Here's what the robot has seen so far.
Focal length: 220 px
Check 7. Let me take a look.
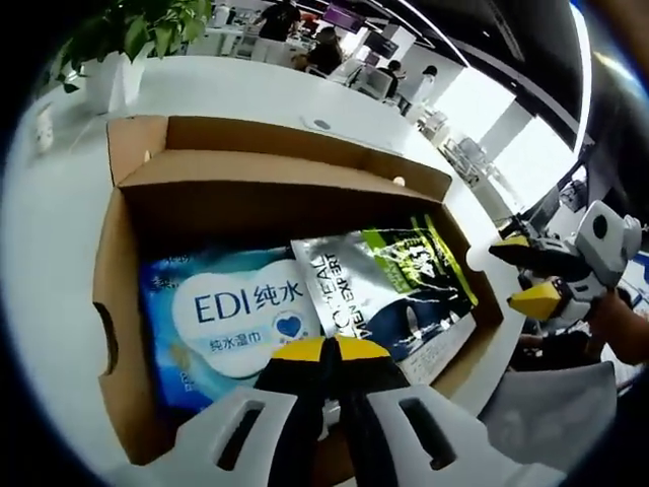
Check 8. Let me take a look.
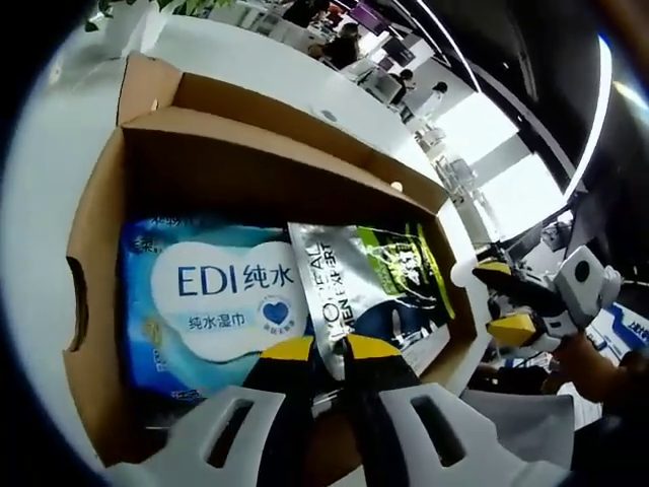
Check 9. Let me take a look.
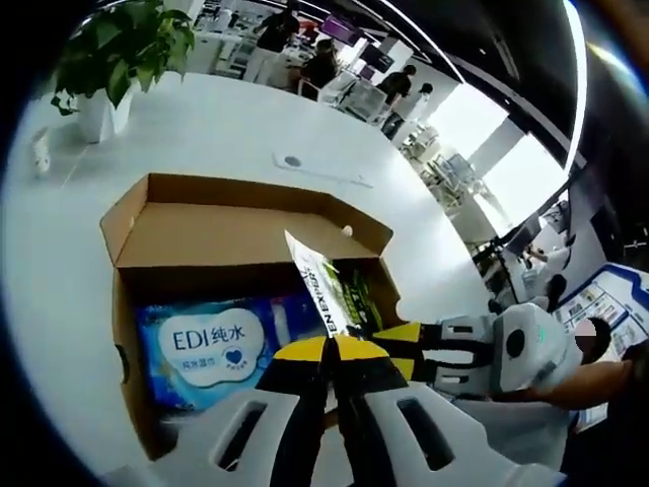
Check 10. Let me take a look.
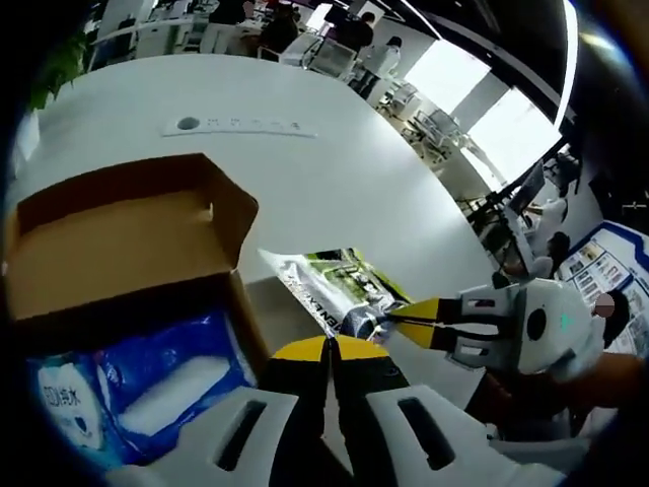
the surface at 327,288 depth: 0.182 m
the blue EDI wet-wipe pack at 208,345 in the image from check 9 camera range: 0.161 m
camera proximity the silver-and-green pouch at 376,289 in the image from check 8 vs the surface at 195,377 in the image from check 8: the surface at 195,377 in the image from check 8
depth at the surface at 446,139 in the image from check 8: 4.180 m
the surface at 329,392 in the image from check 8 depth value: 0.112 m
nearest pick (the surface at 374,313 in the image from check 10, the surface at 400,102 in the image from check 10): the surface at 374,313 in the image from check 10
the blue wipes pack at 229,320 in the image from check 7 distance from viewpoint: 0.117 m
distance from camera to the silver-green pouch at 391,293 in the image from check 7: 0.151 m
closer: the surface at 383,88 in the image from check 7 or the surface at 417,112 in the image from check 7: the surface at 383,88 in the image from check 7
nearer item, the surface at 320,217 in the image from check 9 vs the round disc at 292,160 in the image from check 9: the surface at 320,217 in the image from check 9
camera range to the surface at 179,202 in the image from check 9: 0.236 m
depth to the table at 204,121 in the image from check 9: 0.386 m
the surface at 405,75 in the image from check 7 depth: 2.602 m
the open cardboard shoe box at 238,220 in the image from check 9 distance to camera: 0.252 m
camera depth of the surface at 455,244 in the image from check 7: 0.208 m
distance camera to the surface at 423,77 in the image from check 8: 4.546 m
